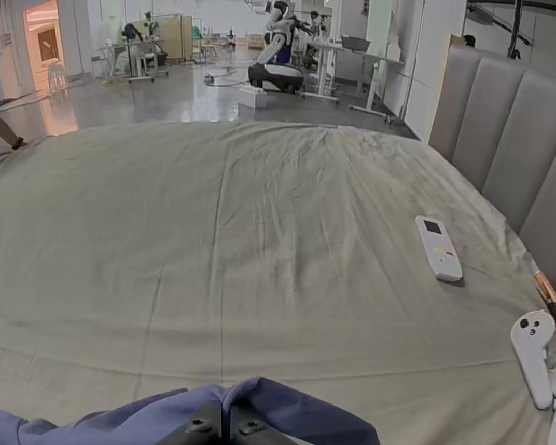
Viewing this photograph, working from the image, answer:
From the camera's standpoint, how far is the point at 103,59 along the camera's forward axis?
471.1cm

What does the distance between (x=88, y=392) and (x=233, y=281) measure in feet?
0.645

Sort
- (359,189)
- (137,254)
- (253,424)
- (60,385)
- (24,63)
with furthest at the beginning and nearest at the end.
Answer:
(24,63)
(359,189)
(137,254)
(60,385)
(253,424)

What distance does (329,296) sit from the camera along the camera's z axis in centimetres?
33.0

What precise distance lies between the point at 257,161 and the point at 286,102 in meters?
3.016

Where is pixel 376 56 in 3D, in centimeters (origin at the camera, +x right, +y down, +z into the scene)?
(122.2, -199.5, 313.4)

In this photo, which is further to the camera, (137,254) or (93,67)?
(93,67)

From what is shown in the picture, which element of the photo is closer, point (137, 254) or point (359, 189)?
point (137, 254)

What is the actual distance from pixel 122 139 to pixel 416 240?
719mm

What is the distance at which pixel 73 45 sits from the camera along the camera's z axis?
172.25 inches

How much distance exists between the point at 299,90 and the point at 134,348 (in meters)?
3.986

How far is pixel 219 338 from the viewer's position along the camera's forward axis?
0.267m

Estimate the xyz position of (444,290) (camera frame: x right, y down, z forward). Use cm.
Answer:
(23.2, 8.1, 36.1)

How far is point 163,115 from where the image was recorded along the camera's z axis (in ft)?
9.143

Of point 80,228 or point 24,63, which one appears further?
point 24,63

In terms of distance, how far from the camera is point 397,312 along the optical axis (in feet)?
1.054

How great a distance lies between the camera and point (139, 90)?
3911 mm

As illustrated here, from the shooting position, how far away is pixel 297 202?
19.20 inches

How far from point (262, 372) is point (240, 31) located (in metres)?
6.150

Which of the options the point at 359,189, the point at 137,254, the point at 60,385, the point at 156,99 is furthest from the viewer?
the point at 156,99

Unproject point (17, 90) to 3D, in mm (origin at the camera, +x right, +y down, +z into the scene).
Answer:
(-5407, -3324, 4384)

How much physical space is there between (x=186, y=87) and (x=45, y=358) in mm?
4362

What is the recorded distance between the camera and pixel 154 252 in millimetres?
355
